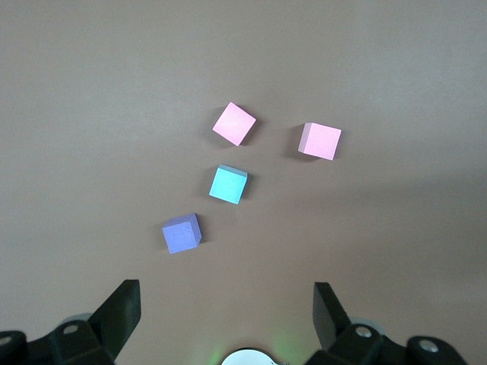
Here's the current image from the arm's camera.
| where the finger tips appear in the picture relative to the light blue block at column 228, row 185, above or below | below |
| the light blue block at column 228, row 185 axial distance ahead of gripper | 434 mm |
